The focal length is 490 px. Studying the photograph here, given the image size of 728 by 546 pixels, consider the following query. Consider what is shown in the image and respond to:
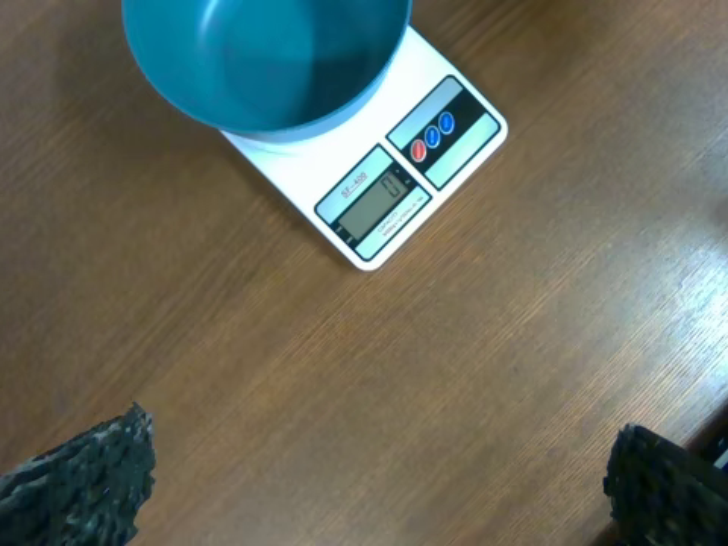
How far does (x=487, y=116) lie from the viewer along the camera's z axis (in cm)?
35.5

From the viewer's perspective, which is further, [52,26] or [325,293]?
[52,26]

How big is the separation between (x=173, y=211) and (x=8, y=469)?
22.5 centimetres

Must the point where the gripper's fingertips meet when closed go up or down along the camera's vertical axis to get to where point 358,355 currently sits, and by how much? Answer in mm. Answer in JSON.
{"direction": "down", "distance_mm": 27}

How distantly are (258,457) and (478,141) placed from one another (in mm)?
280

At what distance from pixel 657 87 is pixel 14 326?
52.4 centimetres

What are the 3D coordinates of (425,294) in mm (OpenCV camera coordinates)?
(46, 16, 364)

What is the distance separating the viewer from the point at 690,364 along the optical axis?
345 millimetres

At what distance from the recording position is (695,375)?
0.345 m

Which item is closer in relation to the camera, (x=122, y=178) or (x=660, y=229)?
(x=660, y=229)

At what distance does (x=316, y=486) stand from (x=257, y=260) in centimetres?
17.1

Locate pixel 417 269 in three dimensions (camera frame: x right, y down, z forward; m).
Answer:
(0.040, -0.003, 0.366)

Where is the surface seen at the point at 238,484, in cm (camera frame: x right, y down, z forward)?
(-9.0, 15.3, 36.0)

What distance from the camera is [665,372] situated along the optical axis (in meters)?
0.346

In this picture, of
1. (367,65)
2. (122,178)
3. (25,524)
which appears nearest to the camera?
(25,524)

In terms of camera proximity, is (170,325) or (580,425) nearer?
(580,425)

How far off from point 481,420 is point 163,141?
0.321 meters

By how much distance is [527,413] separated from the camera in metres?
0.351

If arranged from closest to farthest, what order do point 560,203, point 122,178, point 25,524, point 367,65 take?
1. point 25,524
2. point 367,65
3. point 560,203
4. point 122,178

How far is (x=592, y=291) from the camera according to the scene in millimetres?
355

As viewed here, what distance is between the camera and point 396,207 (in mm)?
354

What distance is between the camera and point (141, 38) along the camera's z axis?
29.2 cm

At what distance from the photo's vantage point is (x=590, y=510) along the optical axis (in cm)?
34.1

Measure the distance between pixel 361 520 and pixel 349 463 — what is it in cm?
4.1

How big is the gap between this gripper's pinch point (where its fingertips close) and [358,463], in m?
0.281

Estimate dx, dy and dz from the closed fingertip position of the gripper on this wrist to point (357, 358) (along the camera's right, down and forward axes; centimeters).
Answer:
(-0.9, 2.9, 26.8)

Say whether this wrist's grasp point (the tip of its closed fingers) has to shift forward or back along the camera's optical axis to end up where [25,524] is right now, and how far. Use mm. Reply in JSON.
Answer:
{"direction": "back", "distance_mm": 30}
